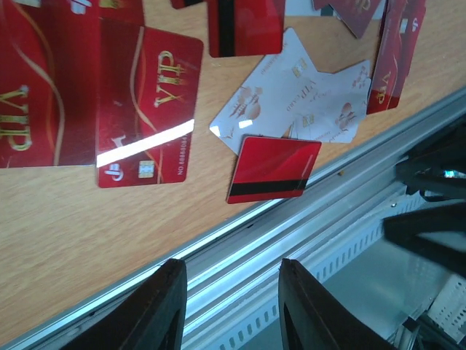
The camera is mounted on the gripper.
Operator: In this photo, is the gripper on the left or the right side of the white VIP card at [285, 80]?
Robot: left
Operator: Given a maximum fingertip travel of 10cm, is the thin red credit card at [245, 27] within reach of the gripper? Reply YES or NO.
Robot: NO
Operator: Hey, in this wrist-cam shot, is the white VIP card at [285, 80] down or up from the thin red credit card at [245, 27]?
Robot: down
